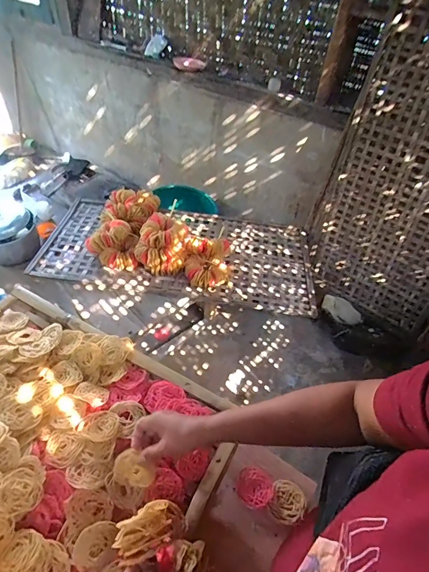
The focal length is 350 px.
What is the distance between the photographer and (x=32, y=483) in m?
0.513

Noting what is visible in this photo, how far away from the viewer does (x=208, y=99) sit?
1873mm

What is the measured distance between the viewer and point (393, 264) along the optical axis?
1.555 meters

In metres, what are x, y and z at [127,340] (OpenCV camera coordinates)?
(-0.182, 0.116, 0.734)

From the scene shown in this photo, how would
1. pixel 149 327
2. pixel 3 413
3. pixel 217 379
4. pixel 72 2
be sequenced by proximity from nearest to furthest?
1. pixel 3 413
2. pixel 149 327
3. pixel 217 379
4. pixel 72 2

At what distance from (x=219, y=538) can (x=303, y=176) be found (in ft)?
5.104

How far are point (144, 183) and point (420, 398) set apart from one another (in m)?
2.369

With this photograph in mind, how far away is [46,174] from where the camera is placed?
255.4 centimetres

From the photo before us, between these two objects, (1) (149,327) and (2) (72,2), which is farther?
(2) (72,2)

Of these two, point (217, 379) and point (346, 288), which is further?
point (346, 288)

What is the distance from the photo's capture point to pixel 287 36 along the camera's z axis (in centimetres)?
157.3

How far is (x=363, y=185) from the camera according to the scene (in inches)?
58.90

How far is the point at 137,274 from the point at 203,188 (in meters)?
0.882

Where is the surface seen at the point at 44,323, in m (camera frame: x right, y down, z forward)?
(-0.387, 0.086, 0.793)

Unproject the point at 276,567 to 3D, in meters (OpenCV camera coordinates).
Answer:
(0.077, 0.350, 0.433)

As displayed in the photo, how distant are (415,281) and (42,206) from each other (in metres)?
2.199

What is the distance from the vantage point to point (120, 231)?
1.502 meters

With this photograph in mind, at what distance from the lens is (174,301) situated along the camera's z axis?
142.4cm

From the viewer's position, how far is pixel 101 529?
0.501 metres

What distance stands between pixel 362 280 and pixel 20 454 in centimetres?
154.5

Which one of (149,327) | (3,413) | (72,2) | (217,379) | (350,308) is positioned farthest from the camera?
(72,2)

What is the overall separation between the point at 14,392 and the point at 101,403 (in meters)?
0.155
